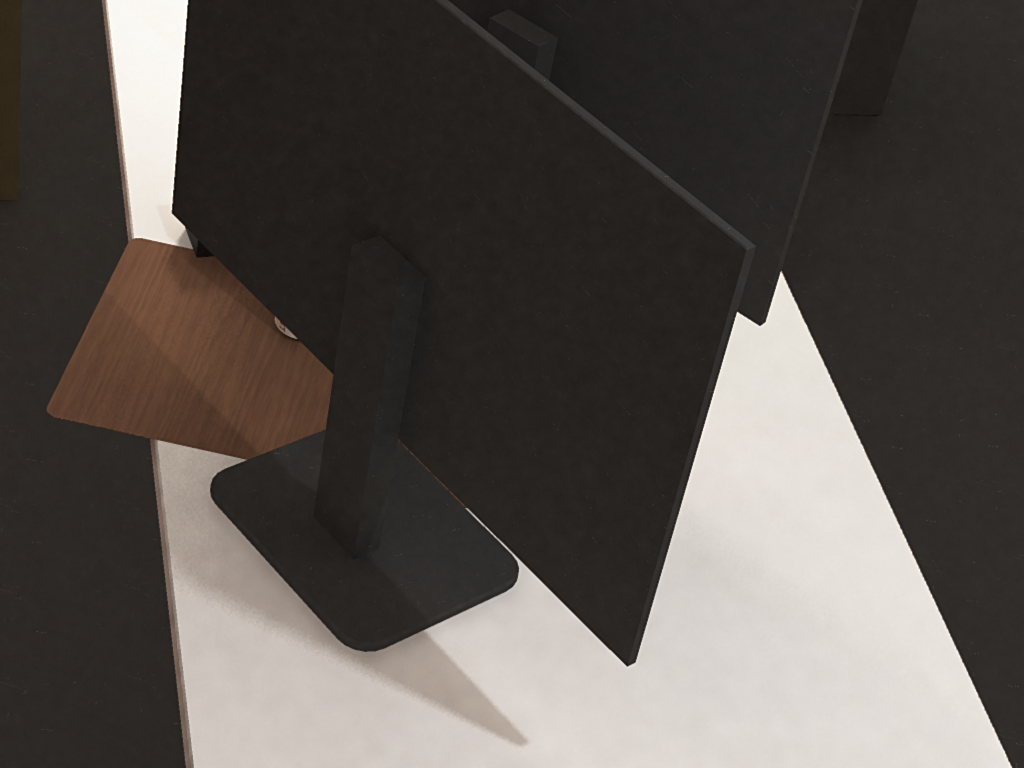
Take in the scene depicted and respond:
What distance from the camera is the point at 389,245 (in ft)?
5.13

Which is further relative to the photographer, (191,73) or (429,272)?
(191,73)

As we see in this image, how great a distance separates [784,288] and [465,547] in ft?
1.69

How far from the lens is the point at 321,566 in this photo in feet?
5.53

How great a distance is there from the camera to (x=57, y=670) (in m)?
2.57

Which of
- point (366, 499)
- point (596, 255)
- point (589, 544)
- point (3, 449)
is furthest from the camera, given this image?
point (3, 449)

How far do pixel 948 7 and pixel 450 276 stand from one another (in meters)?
2.90

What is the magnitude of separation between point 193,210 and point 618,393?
51.6 cm

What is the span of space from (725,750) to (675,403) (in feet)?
1.21

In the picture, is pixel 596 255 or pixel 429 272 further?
pixel 429 272

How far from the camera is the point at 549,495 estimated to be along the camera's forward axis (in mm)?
1507

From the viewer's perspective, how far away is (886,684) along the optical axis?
5.584ft

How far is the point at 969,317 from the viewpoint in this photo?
3.42 meters

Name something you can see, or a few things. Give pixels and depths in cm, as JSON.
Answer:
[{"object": "monitor", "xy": [452, 313], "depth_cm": 153.1}]

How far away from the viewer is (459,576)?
1.70 meters

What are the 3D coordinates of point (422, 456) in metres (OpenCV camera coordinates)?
(-0.067, 0.054, 1.621)

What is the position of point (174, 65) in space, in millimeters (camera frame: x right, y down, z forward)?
(-342, -323, 2209)

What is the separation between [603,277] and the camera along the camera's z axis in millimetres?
1384
